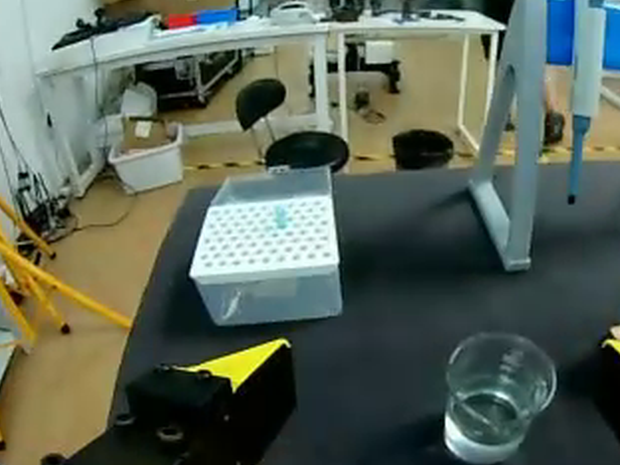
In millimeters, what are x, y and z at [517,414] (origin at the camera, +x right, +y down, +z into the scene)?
(131, 129, 244)

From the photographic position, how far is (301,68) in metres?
3.708

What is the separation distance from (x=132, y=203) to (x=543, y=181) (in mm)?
2035

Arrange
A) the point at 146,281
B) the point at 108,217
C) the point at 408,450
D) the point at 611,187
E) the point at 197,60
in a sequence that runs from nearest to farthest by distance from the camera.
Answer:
the point at 408,450 < the point at 611,187 < the point at 146,281 < the point at 108,217 < the point at 197,60

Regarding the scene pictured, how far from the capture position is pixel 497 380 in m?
0.256

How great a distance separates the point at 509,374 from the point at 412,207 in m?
0.286

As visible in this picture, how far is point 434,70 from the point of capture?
3416 mm

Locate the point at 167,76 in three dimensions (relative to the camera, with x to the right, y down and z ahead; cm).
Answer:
(-112.1, -108.6, 287.5)

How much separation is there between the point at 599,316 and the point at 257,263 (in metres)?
0.315

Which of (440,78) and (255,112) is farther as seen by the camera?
(440,78)

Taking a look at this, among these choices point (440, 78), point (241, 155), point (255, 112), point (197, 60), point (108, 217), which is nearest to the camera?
point (255, 112)

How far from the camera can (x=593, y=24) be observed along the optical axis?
0.267 metres

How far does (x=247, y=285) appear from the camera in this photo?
354 millimetres

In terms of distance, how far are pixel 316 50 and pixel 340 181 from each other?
1.367 meters

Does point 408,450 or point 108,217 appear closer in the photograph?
point 408,450

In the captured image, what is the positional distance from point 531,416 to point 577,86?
28.1 centimetres

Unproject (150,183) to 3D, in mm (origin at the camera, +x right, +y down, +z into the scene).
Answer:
(-876, -233, 2152)

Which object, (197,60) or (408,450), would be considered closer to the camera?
(408,450)

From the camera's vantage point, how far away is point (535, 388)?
0.744ft

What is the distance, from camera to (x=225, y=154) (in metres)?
2.408

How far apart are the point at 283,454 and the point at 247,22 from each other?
1.936 m

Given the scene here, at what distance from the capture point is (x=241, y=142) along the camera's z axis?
251.2 centimetres

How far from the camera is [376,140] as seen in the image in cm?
239.9
